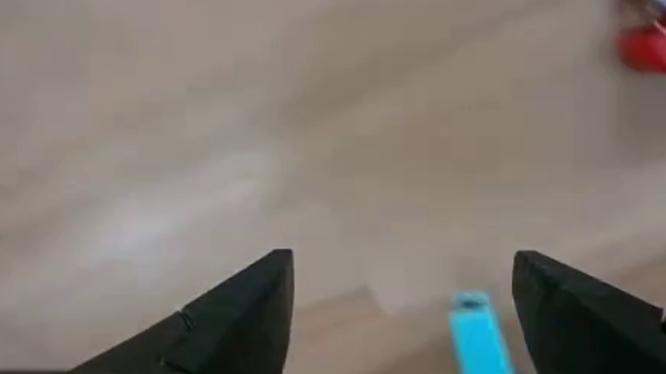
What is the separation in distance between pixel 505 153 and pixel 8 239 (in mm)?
161

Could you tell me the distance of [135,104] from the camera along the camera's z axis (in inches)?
5.63

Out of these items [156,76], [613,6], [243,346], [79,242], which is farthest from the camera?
[79,242]

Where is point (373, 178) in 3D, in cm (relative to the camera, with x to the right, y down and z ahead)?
(1.2, -0.2, 13.8)

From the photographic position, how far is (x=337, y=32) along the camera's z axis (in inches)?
5.00

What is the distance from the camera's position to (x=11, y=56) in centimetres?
14.5

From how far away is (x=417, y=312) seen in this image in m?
0.150

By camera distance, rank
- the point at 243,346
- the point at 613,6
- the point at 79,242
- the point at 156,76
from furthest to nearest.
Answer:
the point at 79,242
the point at 156,76
the point at 613,6
the point at 243,346

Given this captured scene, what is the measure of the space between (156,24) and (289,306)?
8.6 cm

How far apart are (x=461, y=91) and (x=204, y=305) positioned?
0.085 m

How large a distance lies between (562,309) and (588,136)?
0.062 meters

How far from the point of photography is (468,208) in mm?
136

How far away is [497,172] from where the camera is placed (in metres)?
0.131

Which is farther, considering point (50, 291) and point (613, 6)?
point (50, 291)

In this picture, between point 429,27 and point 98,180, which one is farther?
point 98,180

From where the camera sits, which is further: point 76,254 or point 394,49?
point 76,254

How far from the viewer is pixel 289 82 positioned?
0.133 metres

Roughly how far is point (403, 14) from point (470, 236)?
0.064 m

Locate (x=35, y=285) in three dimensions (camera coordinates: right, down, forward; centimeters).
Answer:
(-10.2, 3.4, 17.1)

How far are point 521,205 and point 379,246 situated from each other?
42 millimetres

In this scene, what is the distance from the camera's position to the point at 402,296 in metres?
0.149

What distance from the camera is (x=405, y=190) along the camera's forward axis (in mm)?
138

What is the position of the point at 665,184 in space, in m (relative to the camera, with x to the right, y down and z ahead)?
(0.088, -0.001, 0.125)
